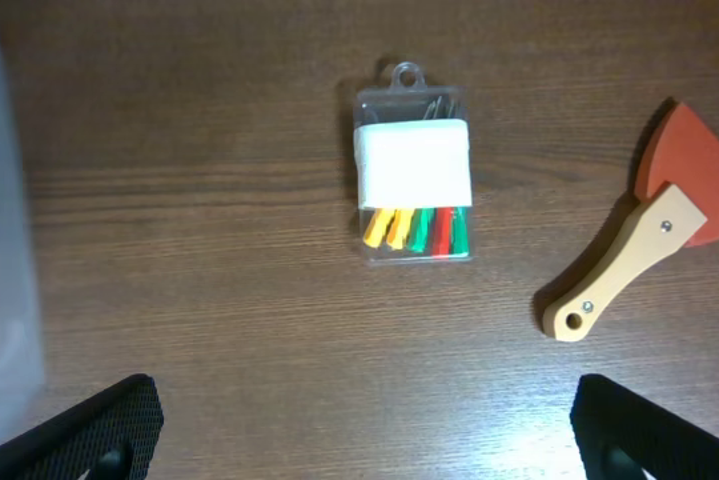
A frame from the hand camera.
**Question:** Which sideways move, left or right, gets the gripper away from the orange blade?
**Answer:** left

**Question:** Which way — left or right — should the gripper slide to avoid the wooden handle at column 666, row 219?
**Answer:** left

